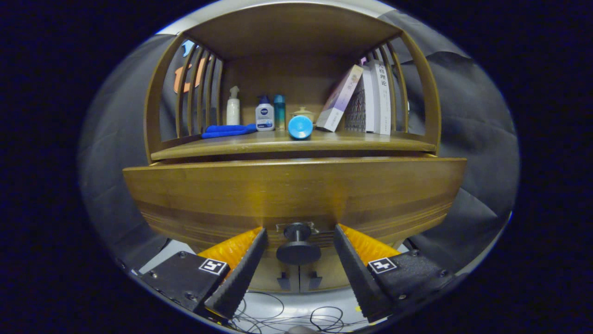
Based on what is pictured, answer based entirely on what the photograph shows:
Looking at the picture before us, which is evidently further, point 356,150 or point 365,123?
point 365,123

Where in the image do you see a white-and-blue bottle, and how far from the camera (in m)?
(264, 115), 0.438 m

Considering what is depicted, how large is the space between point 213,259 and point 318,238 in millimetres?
115

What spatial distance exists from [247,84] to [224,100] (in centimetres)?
10.8

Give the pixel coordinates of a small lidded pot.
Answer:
(303,112)

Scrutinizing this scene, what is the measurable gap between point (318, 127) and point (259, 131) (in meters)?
0.190

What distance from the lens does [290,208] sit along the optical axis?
134 millimetres

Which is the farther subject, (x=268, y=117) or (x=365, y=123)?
(x=268, y=117)

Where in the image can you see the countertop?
[292, 144]

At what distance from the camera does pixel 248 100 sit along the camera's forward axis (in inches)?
17.93

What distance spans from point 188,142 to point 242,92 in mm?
301

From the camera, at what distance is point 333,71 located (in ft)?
1.452

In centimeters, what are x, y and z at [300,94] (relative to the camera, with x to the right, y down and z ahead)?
(0.1, -30.3, 46.8)

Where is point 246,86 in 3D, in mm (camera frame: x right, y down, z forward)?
(-196, -341, 436)

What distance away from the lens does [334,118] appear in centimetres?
33.8

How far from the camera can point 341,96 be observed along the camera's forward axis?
320 millimetres

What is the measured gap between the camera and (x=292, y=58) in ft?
1.346

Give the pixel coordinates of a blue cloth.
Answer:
(228, 131)

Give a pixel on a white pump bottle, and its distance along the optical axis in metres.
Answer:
[233, 107], 0.418 metres

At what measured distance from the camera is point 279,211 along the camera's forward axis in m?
0.135

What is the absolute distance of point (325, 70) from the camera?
440 millimetres

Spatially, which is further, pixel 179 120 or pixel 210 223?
pixel 179 120
